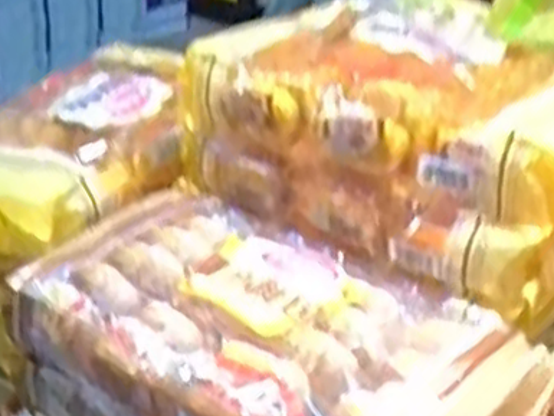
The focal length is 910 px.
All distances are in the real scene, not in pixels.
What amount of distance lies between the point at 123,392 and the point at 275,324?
0.111m

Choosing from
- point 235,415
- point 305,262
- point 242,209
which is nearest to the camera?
point 235,415

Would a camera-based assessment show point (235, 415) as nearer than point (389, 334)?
Yes

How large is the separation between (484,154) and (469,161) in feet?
0.048

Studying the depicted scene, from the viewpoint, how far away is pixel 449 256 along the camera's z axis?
63.3cm

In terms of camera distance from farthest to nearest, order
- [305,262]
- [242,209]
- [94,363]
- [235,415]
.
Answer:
[242,209] > [305,262] > [94,363] > [235,415]

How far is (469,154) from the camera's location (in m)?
0.612

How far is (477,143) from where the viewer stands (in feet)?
1.972

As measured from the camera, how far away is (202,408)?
544mm

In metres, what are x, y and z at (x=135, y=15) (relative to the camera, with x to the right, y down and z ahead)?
(-0.328, -0.445, 2.127)

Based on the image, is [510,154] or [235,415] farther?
[510,154]

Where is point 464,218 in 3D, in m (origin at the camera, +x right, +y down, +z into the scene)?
(0.124, 0.007, 0.620)

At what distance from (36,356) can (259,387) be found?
7.92 inches

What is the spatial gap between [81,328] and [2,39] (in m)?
1.290

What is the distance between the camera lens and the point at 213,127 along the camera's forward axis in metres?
0.740

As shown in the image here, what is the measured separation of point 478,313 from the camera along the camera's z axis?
0.625 m

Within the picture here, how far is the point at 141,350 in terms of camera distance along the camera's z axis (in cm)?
57.6

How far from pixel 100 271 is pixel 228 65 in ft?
0.628

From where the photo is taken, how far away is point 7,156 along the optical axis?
29.18 inches

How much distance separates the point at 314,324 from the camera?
0.597 metres

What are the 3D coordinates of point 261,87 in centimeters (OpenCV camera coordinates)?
(-1.2, -8.8, 67.9)

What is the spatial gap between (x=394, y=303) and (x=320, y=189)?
0.113 metres
